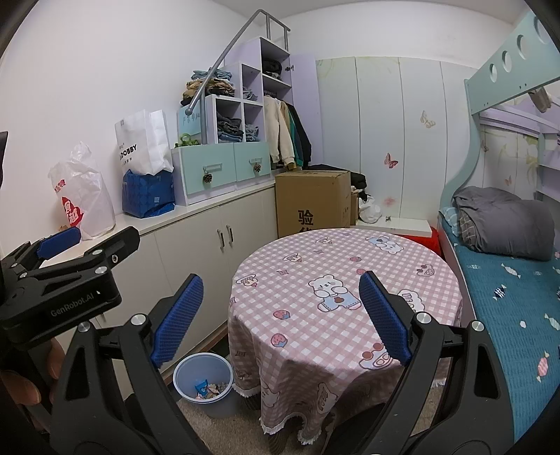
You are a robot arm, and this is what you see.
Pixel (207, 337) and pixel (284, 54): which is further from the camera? pixel (284, 54)
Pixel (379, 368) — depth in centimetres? 23.4
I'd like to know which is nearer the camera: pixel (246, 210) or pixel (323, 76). pixel (246, 210)
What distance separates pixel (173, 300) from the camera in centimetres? 8.2
